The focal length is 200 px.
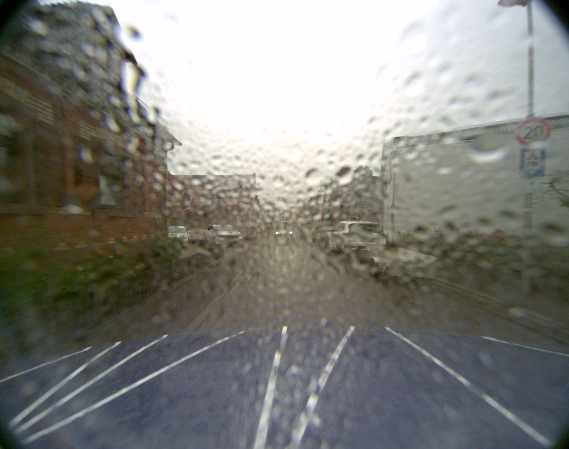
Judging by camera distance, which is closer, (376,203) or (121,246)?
(121,246)

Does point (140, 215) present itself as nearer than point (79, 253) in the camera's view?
No

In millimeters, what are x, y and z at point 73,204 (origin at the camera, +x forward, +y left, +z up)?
(4199, 4454, 476)

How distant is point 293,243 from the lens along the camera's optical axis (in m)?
16.5

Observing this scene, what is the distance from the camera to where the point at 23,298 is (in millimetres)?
2579

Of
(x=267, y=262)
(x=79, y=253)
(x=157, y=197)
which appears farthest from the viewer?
(x=267, y=262)

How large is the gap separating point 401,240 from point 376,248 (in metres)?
4.03

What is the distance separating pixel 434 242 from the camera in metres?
7.29

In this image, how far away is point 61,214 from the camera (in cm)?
398

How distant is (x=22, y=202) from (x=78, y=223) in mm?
971

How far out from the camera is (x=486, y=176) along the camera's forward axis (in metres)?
9.18

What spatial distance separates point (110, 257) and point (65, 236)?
87 centimetres

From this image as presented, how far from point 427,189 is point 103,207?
1295cm

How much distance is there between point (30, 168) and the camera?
137 inches

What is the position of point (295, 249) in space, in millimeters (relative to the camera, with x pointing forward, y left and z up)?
(12584, -633, -1419)

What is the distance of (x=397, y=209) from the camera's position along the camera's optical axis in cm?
1061

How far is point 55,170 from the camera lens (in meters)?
3.84

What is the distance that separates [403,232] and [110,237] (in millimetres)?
12005

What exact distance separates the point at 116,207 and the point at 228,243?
755cm

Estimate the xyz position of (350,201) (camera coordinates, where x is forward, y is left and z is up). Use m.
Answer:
(25.61, -8.33, 3.23)

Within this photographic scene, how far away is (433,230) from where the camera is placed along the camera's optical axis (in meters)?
10.0

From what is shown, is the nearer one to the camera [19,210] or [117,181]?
[19,210]

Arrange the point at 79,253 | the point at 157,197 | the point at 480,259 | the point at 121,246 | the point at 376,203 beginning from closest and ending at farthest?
the point at 79,253
the point at 121,246
the point at 480,259
the point at 157,197
the point at 376,203
